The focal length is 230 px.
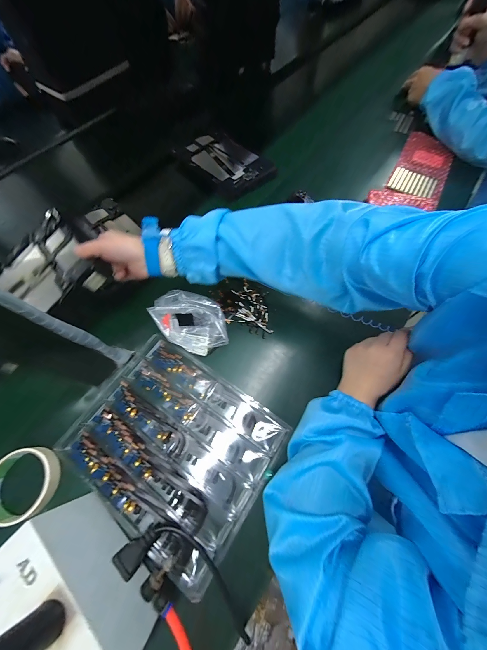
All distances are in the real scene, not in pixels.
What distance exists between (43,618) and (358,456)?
31.9 cm

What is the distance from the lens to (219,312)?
0.357 meters

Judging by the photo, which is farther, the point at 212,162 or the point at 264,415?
the point at 212,162

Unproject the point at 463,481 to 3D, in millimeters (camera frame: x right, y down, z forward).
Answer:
(168, 119, 174)

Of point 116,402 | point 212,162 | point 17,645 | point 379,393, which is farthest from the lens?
point 212,162

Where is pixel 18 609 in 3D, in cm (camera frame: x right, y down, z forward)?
(-19.3, 24.4, 19.5)

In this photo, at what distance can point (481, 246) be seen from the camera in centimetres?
17.5

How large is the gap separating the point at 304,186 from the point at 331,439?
767 millimetres

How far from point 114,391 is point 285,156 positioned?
0.820 meters

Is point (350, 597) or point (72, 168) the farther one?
point (72, 168)

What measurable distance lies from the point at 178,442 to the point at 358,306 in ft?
1.054

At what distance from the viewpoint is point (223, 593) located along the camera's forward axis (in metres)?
0.256

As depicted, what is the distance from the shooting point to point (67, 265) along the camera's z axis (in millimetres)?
327

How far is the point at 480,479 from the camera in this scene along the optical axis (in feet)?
0.543

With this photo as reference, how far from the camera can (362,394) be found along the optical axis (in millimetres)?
322

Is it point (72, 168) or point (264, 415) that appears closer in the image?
point (264, 415)

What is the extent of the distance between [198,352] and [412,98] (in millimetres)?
935

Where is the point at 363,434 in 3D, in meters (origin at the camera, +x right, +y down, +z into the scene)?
(0.149, 0.136, 0.281)

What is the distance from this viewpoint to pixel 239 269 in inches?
12.31

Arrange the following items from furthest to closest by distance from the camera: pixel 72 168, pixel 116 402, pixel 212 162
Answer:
pixel 72 168, pixel 212 162, pixel 116 402

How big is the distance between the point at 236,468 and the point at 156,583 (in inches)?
5.43

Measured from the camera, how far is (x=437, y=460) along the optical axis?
194 mm

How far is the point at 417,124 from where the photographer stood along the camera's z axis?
64.3 cm
